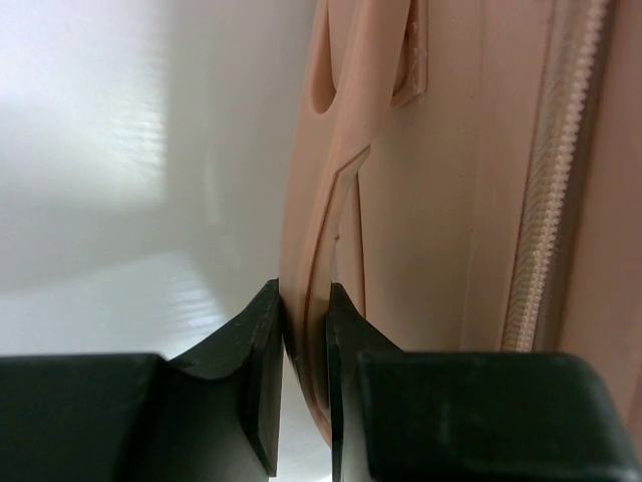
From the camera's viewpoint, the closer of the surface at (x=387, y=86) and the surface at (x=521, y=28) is the surface at (x=521, y=28).
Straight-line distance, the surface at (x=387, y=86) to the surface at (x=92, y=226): 10.6 centimetres.
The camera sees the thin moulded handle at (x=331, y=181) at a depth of 10.0 centimetres.
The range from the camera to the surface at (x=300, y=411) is 21.9 centimetres.
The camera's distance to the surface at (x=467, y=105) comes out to 8.7 centimetres.
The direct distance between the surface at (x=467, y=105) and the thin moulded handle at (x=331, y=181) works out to 3.6 centimetres.
